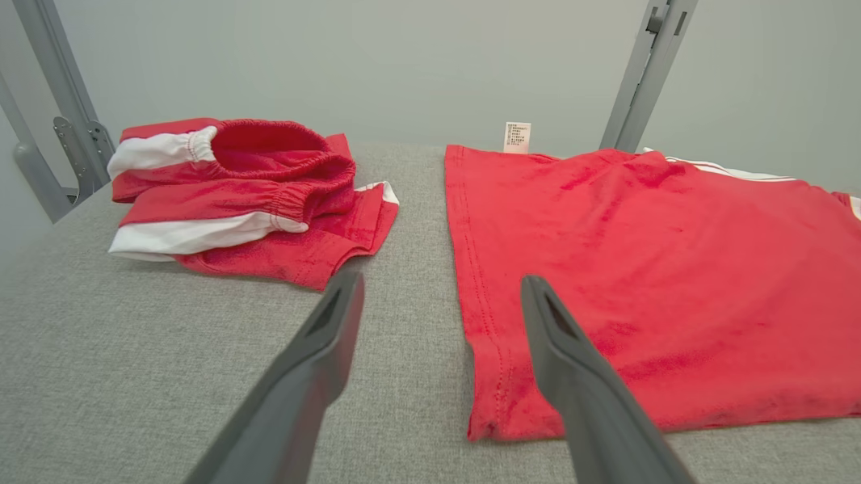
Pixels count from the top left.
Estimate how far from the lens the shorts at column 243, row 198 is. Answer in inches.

8.9

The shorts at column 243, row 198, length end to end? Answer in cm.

20.0

